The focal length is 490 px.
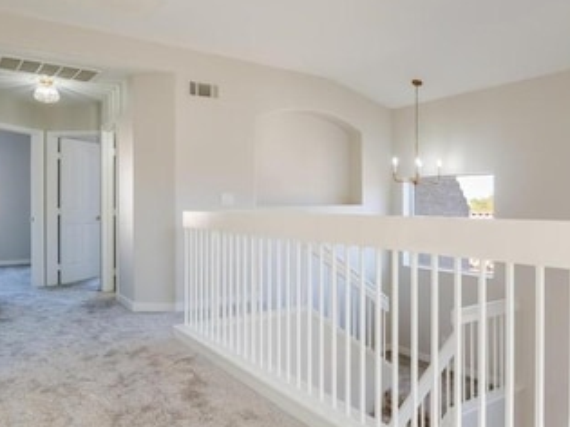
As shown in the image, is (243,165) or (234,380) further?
(243,165)

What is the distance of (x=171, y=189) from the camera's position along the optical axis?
18.5 feet

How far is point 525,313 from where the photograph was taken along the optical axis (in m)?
4.90

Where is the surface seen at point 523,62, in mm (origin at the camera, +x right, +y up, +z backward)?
(2601, 1659, -4896)

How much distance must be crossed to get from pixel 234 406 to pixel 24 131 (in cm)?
643

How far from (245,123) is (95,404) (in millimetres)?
3772

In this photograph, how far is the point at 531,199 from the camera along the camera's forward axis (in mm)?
5164

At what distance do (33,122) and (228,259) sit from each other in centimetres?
576

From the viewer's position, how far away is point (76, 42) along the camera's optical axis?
16.8 ft

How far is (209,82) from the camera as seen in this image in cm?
577

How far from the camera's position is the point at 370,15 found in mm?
4446

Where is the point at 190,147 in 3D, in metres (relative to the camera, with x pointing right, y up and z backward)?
(-0.94, 0.72, -5.72)

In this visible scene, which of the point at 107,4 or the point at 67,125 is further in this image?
the point at 67,125

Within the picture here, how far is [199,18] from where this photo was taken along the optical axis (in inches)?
191

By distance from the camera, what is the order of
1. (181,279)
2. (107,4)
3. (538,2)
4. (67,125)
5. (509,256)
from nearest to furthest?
(509,256), (538,2), (107,4), (181,279), (67,125)

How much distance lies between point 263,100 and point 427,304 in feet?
10.9

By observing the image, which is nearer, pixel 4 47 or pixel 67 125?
pixel 4 47

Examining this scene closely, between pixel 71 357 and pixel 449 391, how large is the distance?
348 centimetres

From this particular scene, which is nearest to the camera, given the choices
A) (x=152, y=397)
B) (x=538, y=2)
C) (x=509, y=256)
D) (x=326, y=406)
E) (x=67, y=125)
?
(x=509, y=256)

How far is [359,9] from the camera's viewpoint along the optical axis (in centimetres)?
435

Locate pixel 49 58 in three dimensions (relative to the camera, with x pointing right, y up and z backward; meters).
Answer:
(-2.07, 1.43, -5.18)

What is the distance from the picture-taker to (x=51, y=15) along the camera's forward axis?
16.1ft

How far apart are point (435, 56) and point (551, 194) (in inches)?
80.1
